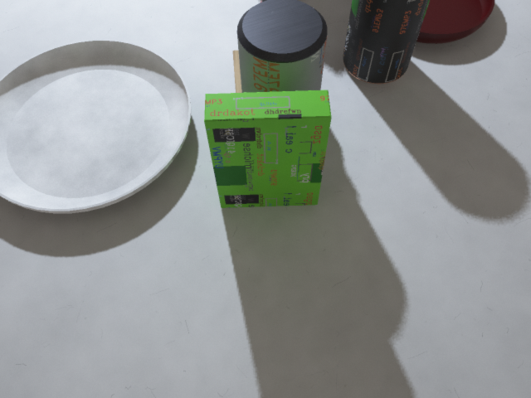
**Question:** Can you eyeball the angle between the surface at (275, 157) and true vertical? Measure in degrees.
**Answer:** 0 degrees

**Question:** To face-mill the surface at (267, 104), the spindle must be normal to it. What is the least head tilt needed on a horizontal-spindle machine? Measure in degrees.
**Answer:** 90 degrees

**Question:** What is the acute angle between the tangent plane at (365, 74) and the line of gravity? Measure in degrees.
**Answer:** 0 degrees

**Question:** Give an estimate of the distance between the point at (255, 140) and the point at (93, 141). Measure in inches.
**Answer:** 7.5 inches

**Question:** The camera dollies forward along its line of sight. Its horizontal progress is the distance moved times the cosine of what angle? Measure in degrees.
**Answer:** 60 degrees

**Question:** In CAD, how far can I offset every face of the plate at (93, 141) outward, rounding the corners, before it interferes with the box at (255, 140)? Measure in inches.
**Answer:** 1.7 inches

